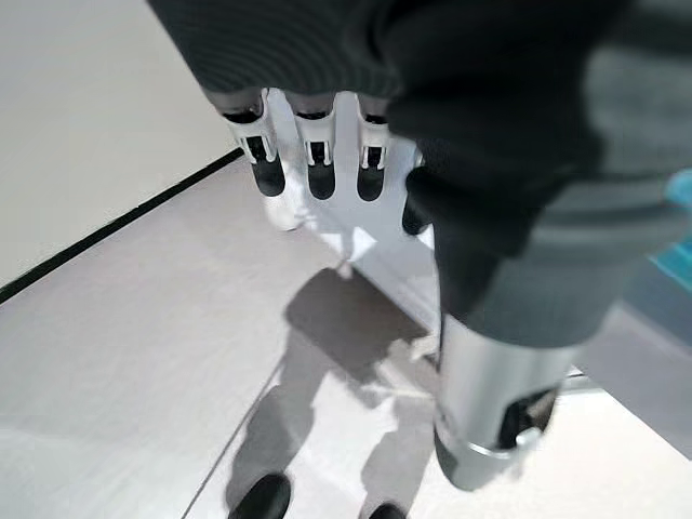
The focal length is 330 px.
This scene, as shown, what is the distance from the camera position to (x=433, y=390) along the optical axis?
679 mm

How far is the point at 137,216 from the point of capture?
0.661 meters

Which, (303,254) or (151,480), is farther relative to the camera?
(303,254)

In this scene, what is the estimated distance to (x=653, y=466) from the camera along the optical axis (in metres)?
0.744

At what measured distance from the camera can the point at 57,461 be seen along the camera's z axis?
0.502m

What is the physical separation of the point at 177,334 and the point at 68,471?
0.245 meters

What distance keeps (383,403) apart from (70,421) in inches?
20.55

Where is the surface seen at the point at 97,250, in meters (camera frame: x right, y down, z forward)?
(-0.445, -0.062, 0.612)

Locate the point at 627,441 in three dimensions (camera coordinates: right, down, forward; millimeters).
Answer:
(649, 356, 750)

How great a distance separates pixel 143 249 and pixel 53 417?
1.009ft

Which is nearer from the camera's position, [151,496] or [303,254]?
[151,496]

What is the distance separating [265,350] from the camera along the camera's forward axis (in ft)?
2.057

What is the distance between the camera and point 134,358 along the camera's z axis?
572mm

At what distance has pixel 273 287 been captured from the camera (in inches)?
26.50

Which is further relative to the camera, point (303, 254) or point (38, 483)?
point (303, 254)

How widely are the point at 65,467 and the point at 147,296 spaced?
283 mm

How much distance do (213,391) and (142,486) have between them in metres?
0.163

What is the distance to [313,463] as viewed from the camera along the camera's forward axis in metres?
0.576

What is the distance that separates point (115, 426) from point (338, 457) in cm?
37.1

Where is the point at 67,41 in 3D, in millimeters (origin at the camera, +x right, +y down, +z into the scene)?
(-322, -286, 393)

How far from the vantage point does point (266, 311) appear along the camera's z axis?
0.652m
